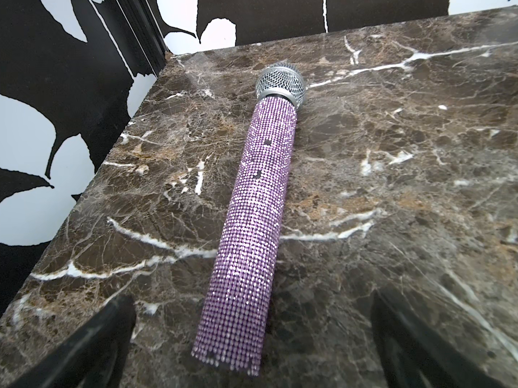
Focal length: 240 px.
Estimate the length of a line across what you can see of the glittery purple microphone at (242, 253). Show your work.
Real size: about 21.6 cm
Edges: (224, 365), (274, 63)
Size in the image = sqrt((274 - 224)^2 + (365 - 63)^2) = 306 px
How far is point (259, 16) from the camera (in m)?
0.383
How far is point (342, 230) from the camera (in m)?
0.173
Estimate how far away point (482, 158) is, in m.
0.183
